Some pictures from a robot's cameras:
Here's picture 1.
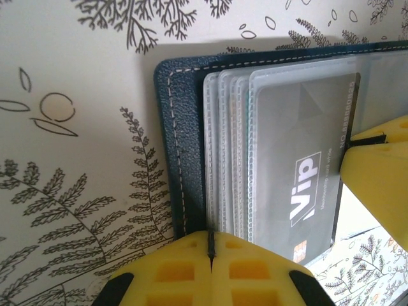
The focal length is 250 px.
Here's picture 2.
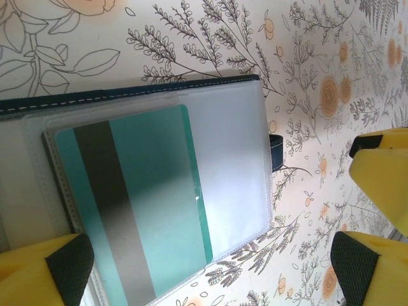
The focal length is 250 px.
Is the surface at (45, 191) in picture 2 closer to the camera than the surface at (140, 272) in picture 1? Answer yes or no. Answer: No
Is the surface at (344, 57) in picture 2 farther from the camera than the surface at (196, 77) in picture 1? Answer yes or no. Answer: Yes
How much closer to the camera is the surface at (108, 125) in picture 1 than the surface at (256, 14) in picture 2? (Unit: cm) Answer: 9.3 cm
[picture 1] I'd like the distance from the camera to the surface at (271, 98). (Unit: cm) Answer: 7.5 cm
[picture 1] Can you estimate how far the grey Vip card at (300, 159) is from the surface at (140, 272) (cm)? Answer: 6.5 cm
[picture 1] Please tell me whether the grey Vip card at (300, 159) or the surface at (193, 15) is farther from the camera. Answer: The grey Vip card at (300, 159)
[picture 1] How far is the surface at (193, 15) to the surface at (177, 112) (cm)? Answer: 2.9 cm
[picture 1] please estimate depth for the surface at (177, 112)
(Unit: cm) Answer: 7.2 cm
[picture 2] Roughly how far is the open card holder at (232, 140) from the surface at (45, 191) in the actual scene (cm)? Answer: 9.2 cm
